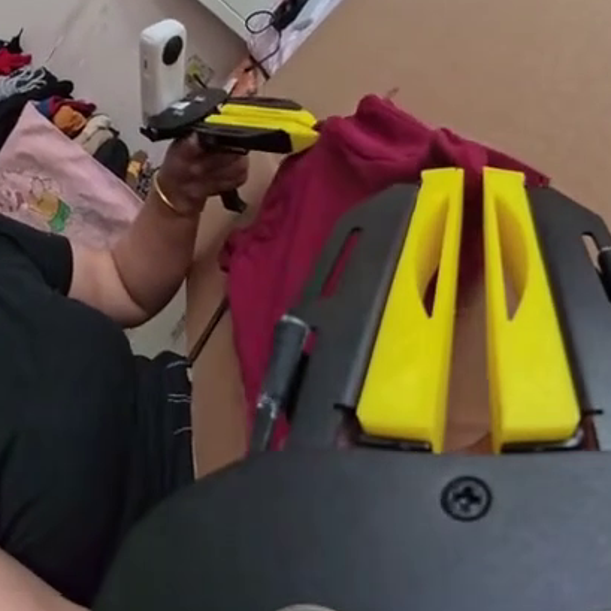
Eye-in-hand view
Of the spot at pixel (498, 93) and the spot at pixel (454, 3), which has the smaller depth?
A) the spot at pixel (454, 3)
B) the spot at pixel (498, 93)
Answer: B
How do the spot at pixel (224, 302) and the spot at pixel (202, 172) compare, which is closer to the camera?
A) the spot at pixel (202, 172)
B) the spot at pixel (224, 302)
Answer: A
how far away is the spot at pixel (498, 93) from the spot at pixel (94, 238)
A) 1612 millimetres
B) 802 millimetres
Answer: A
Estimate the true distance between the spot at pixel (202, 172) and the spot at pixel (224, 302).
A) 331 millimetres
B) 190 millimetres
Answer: B
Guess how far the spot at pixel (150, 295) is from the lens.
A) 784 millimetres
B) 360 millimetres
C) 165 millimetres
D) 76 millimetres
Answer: A
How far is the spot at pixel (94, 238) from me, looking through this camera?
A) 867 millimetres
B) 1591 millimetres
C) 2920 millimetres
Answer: B
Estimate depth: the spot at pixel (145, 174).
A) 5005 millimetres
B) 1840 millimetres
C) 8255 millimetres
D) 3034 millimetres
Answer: B
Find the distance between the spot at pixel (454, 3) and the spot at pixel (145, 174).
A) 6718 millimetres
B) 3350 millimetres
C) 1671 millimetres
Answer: C
